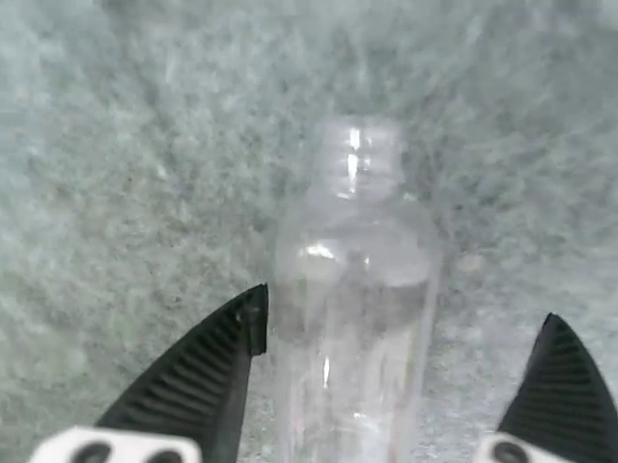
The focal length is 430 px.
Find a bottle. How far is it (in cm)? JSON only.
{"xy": [354, 285], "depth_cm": 12.5}
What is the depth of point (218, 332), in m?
0.108
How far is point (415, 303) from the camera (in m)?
0.130
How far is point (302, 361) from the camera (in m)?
0.135
